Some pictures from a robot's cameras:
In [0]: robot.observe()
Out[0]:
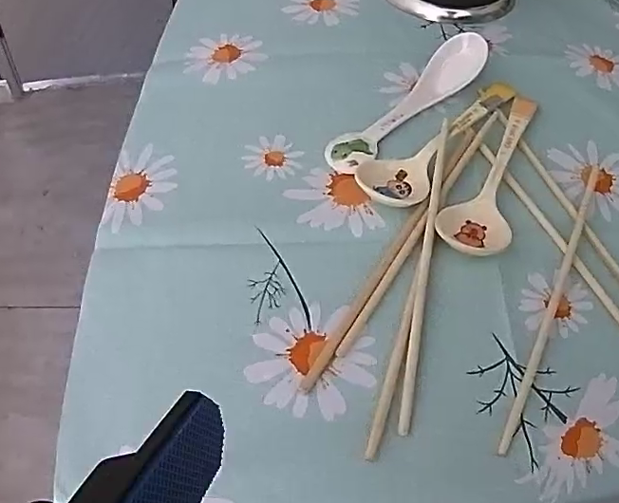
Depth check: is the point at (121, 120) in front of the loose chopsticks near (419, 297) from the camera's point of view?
No
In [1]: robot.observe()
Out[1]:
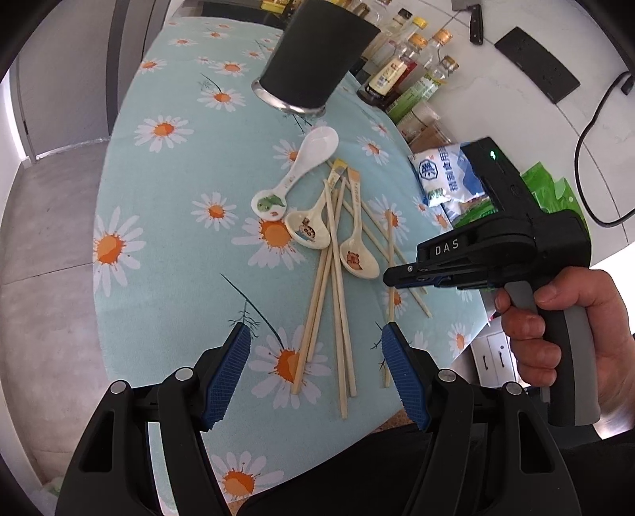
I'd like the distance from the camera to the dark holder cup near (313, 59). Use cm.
21.6
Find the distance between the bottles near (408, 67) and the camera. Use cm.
35.1
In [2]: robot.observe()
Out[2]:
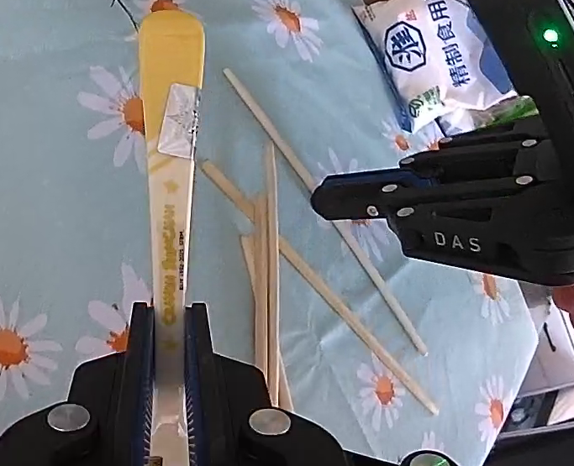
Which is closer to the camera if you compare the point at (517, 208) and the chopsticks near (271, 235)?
point at (517, 208)
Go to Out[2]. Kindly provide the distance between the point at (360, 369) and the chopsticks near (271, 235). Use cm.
8.3
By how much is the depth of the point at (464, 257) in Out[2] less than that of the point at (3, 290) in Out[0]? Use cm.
119.8
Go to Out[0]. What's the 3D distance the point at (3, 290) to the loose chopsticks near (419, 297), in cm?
139.5
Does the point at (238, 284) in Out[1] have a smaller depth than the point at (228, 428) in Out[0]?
Yes
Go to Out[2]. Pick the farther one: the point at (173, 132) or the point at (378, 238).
point at (378, 238)
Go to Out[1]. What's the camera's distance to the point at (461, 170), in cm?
34.4
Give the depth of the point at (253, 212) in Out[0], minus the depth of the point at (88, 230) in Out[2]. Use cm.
15.0
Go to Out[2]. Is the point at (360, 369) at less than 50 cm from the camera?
Yes
